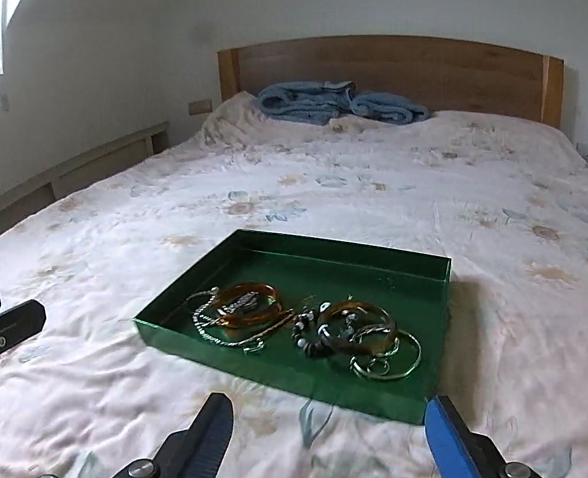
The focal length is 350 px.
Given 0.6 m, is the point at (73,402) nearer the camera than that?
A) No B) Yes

B) Yes

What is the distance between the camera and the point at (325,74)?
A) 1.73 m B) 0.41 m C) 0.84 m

A) 1.73 m

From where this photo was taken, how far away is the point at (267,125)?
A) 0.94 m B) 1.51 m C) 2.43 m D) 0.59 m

B) 1.51 m

